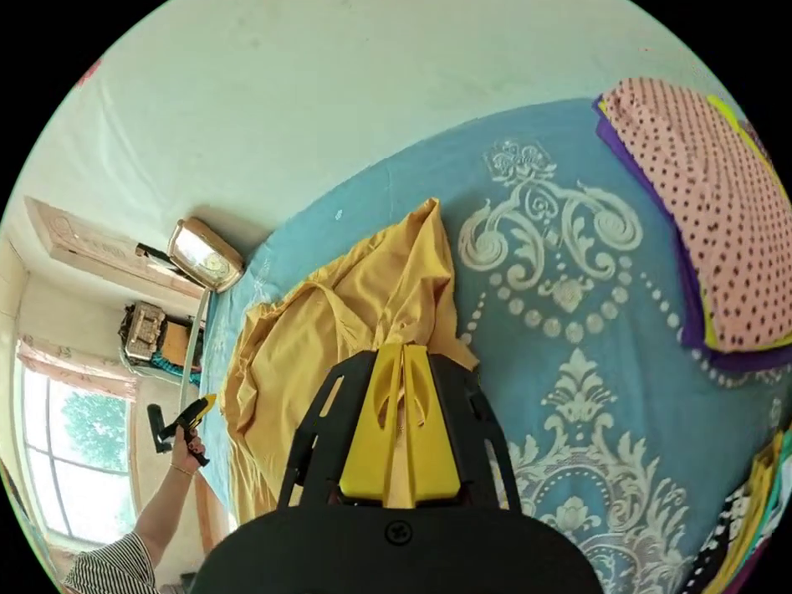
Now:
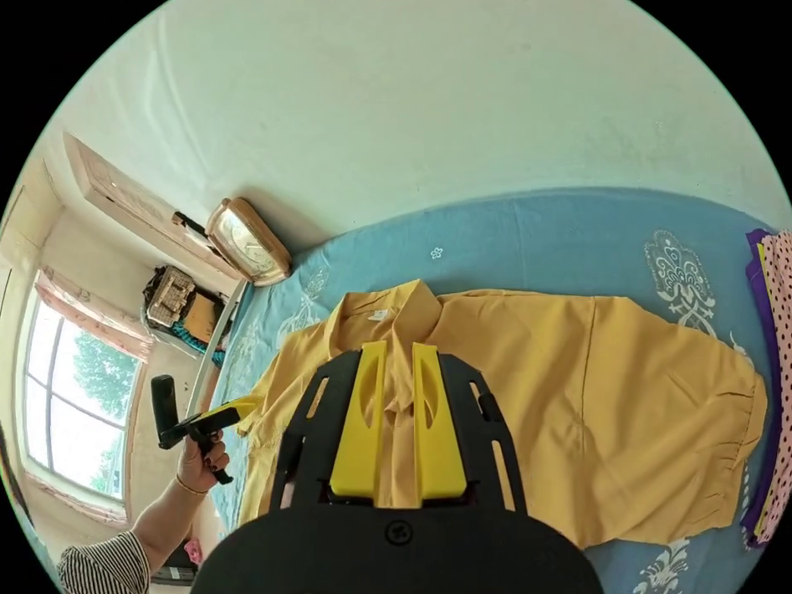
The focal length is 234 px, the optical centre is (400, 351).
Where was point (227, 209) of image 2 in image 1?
[182, 229]
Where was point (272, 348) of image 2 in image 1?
[237, 332]
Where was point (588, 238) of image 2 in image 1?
[439, 166]
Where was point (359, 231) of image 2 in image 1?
[290, 219]
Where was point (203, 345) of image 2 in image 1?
[183, 368]
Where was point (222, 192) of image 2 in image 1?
[176, 216]
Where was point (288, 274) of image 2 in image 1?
[243, 272]
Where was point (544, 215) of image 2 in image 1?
[409, 163]
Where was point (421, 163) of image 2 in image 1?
[320, 154]
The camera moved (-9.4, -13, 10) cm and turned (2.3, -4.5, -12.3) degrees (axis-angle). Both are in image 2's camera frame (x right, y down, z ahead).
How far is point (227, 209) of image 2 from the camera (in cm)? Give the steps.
Match in image 1: (182, 229)
Lens distortion: too large to triangulate
Depth: about 51.2 cm
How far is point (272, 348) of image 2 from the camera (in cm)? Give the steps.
Match in image 1: (237, 332)
Lens distortion: too large to triangulate
Depth: about 60.3 cm
